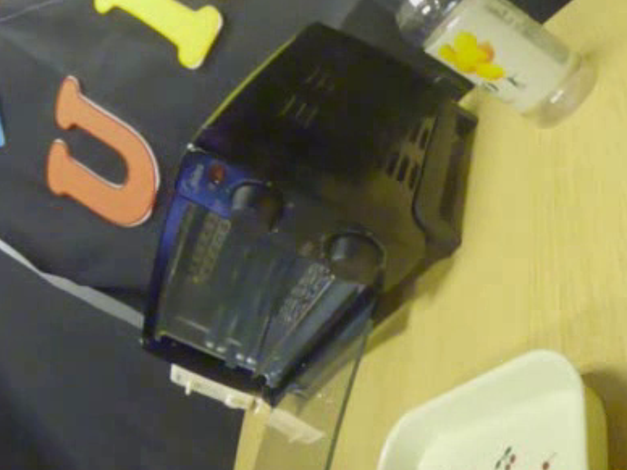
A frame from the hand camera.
Quick one: the spot at pixel (170, 105) or the bottle at (483, 33), which is farther out from the camera?
The spot at pixel (170, 105) is the more distant one.
What's nearer the camera in this picture, the spot at pixel (356, 180) or the spot at pixel (610, 265)?
The spot at pixel (610, 265) is closest.
The spot at pixel (496, 336) and the white tray at (451, 449): which is further from the camera?
The spot at pixel (496, 336) is farther.
What's the z-distance of the spot at pixel (265, 173) from the camera?
I'd say 0.331 m.
